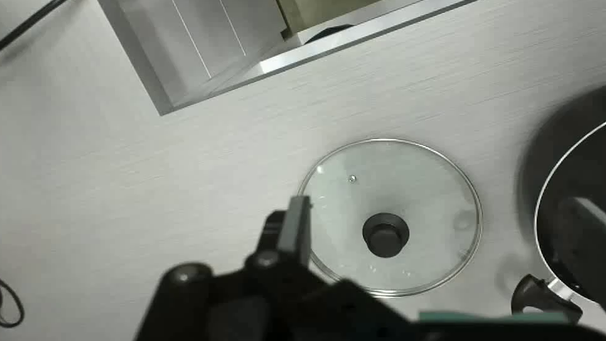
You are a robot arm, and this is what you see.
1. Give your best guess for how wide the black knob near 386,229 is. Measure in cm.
It measures about 5.4 cm.
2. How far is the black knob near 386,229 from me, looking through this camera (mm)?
Roughly 552 mm from the viewpoint.
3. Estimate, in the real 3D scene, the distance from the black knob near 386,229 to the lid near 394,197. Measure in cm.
approx 6.2 cm
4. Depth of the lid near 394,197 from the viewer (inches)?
Depth: 23.7 in.
